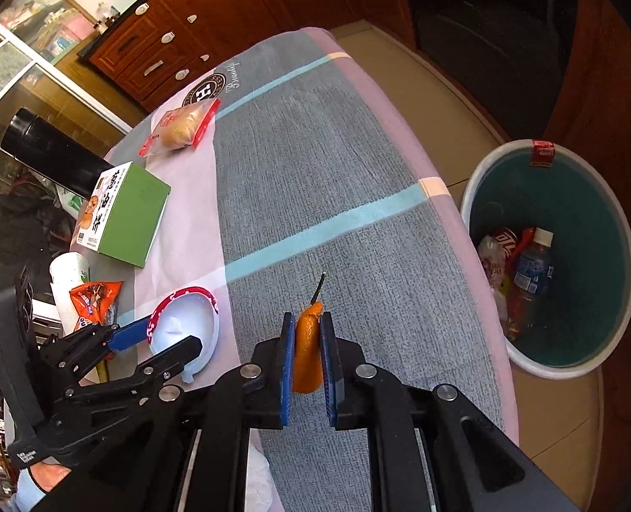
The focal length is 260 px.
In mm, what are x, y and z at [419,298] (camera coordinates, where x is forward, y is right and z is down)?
(143, 60, 25)

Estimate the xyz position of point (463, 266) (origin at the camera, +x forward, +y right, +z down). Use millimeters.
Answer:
(139, 88, 6)

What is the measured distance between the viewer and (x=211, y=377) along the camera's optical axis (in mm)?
173

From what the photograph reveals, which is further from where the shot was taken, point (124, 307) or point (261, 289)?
point (124, 307)

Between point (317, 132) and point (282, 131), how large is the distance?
0.122 feet

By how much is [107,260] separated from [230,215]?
0.228 m

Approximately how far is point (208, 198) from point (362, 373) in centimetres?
21.5

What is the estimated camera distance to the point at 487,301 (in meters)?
0.129

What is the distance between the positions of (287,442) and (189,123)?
12.96 inches

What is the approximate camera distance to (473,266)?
0.138 m

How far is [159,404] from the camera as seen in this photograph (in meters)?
0.056

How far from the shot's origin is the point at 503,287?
320 millimetres

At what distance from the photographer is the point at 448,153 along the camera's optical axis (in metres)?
0.672

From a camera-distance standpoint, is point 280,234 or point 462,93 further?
point 462,93

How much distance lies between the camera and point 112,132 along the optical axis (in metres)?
0.850

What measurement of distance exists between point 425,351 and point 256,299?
0.384 ft

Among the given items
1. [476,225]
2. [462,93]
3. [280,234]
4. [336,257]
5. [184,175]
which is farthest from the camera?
[462,93]

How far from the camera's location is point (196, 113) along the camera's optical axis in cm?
26.2

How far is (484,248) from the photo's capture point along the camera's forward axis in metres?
0.294

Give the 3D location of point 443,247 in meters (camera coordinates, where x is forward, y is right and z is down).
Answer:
(0.146, 0.078, -0.005)

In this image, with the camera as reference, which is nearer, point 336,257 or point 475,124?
point 336,257

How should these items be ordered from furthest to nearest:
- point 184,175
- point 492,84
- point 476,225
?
1. point 492,84
2. point 476,225
3. point 184,175

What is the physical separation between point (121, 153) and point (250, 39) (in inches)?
40.20
